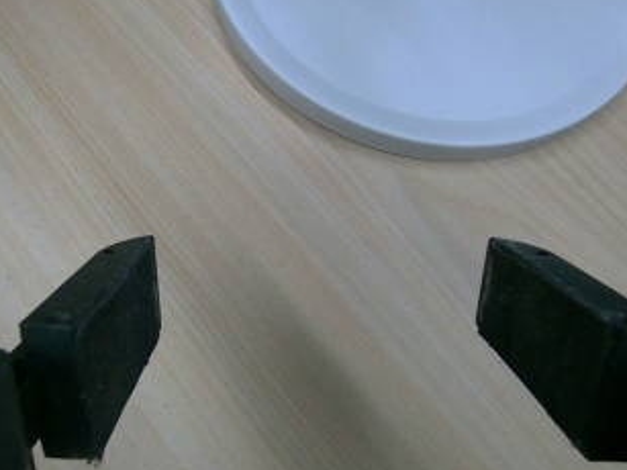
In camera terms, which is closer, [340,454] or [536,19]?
[340,454]

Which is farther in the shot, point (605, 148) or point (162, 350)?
point (605, 148)

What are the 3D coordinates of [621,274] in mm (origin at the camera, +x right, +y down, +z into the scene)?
(123, 16, 186)

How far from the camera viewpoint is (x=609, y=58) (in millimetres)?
202

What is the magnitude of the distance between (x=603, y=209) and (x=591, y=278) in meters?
0.133

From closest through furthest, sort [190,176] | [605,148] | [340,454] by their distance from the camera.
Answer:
[340,454] < [190,176] < [605,148]

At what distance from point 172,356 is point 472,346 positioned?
0.111 m

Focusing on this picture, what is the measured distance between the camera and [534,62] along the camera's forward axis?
0.197 meters

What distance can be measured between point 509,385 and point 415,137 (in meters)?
0.099

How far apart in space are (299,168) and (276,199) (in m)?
0.016

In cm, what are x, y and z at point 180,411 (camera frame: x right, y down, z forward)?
(-4.6, 6.2, 15.2)

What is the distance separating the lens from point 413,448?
158 millimetres

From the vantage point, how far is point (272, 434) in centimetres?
15.3

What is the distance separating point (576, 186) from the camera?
0.194 metres

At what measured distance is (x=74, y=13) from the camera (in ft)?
0.622

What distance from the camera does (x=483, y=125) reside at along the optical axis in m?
0.185

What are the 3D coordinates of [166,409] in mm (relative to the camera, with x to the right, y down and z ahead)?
(-51, 61, 151)

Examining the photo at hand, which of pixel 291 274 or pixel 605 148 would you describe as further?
pixel 605 148

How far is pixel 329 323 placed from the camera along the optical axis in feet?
0.545

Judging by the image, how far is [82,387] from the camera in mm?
63

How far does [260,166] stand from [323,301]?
0.060 metres

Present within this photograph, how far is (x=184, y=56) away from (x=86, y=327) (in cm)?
15.8

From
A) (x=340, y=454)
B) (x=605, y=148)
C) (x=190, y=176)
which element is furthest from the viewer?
(x=605, y=148)
